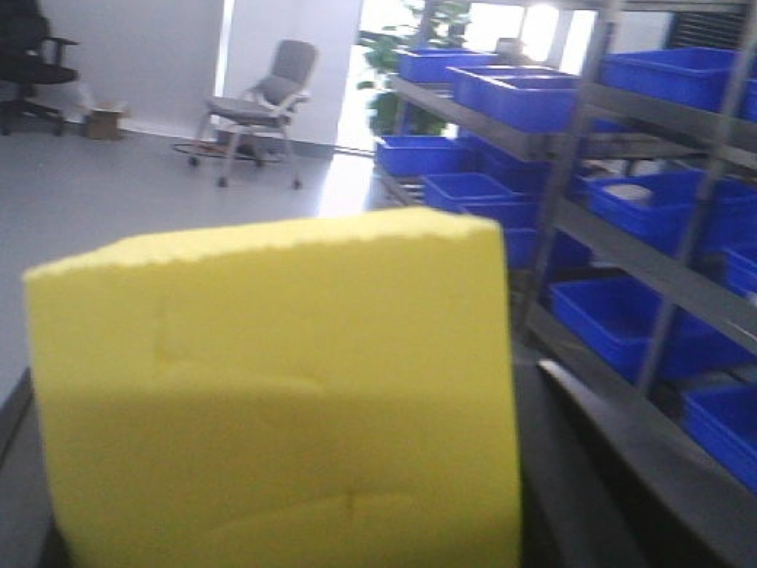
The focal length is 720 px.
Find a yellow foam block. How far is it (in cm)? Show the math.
Position in the image: (270, 389)
Edge pixels: (41, 428), (513, 396)
Apparent size = √((513 - 41)² + (428 - 396)²) = 473 px
True size ≈ 5.1 cm
Distance from the camera = focal length · true size / apparent size = 720 · 5.1 / 473 = 7.8 cm
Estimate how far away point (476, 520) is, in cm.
7.9
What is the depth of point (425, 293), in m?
0.075
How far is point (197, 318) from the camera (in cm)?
7.4
